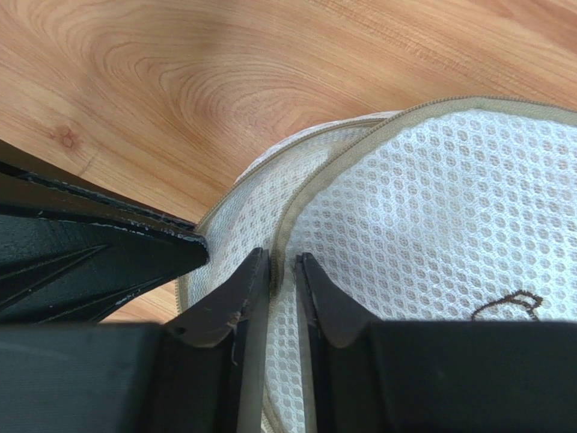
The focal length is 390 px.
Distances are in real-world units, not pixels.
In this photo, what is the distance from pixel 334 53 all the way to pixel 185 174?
0.094 m

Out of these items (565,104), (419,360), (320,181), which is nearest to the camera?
(419,360)

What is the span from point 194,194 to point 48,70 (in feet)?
0.321

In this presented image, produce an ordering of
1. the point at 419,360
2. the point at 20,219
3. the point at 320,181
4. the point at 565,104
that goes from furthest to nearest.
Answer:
the point at 565,104, the point at 320,181, the point at 20,219, the point at 419,360

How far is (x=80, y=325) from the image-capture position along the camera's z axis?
0.035 meters

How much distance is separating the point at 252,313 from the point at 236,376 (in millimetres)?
25

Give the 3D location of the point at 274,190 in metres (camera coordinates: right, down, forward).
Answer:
(-0.005, -0.009, 0.139)

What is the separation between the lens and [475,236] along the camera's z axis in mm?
133

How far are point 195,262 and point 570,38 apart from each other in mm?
187

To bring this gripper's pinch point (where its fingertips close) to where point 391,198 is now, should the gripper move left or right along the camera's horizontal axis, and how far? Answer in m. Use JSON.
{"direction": "right", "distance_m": 0.038}

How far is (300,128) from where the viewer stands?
189mm

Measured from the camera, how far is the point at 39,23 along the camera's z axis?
7.53 inches

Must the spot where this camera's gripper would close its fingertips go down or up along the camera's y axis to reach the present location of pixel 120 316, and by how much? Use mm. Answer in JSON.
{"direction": "down", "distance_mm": 41}

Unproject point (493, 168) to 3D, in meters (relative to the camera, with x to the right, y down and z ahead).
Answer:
(0.069, -0.016, 0.131)

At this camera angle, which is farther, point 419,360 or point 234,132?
point 234,132

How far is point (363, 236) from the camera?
0.136m

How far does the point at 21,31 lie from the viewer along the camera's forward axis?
0.193 meters

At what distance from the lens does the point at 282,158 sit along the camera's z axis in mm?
141

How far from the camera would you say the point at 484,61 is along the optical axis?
0.576 feet

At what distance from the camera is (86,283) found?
4.61 inches

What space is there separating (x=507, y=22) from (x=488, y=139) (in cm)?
7.9

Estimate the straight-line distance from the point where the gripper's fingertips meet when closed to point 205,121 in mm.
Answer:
87

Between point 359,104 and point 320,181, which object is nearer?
point 320,181

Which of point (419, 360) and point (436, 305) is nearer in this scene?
point (419, 360)

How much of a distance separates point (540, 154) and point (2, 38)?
0.250 m

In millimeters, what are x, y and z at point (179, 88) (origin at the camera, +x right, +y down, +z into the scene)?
(-54, -64, 191)

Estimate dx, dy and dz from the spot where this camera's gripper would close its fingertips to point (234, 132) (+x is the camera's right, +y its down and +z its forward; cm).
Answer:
(-2.4, -5.9, 4.3)
